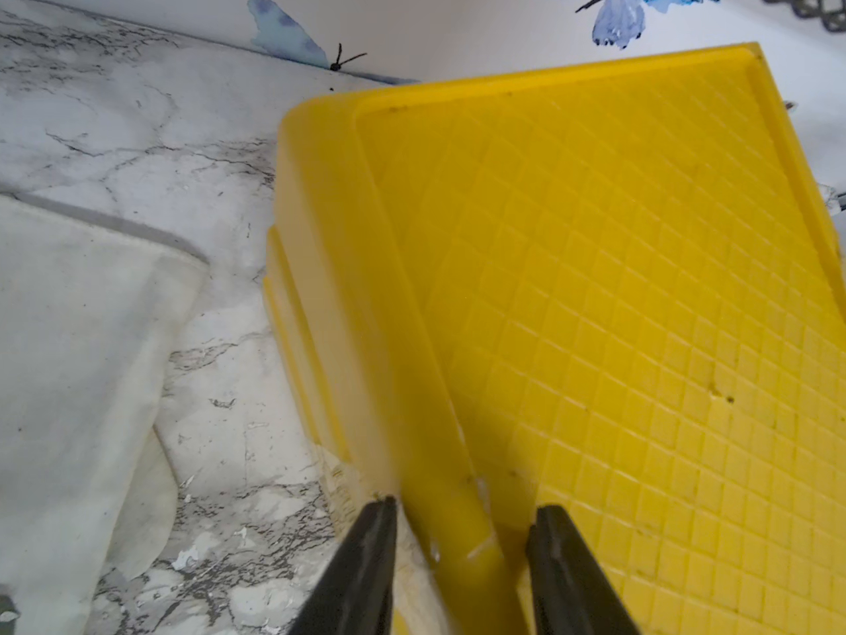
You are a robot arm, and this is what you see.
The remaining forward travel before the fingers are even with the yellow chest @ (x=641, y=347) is 3.9 centimetres.
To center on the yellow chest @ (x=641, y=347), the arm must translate right.
